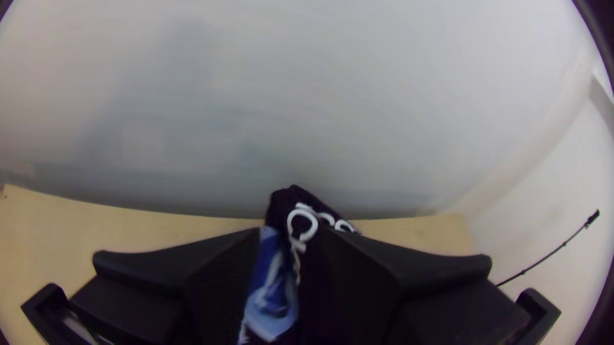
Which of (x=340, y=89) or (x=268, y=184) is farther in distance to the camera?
(x=268, y=184)

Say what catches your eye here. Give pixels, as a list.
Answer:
- t-shirt (272, 306)

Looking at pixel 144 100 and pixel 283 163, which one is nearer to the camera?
pixel 144 100

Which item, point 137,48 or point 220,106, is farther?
point 220,106

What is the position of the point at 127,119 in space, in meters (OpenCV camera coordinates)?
(-0.254, -0.090, 0.265)

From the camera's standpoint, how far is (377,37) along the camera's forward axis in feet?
0.753

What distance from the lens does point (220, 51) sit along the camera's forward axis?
22.5 centimetres

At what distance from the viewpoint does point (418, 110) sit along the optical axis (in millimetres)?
340

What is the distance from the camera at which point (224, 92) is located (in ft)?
0.896

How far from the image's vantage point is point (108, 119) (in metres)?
0.254

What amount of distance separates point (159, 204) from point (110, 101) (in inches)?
10.81

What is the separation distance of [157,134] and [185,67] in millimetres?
129

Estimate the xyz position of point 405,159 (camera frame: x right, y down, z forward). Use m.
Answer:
(0.261, -0.040, 0.456)

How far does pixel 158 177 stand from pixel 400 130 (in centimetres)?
47.8

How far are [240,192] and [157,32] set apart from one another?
34.8 centimetres

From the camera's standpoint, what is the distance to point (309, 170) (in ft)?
1.436

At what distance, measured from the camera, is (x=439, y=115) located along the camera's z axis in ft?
1.164

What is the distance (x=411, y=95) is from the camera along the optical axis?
312 millimetres
